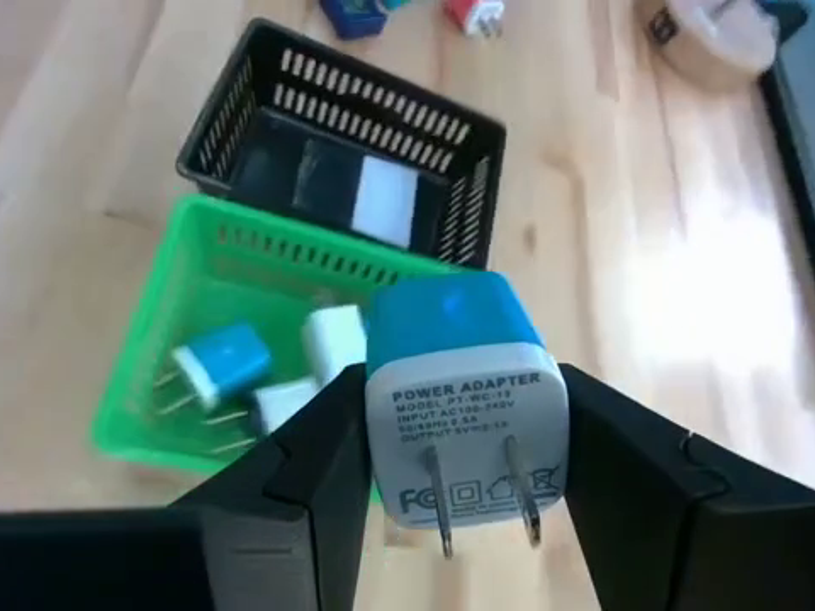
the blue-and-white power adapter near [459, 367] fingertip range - 2.6 centimeters.
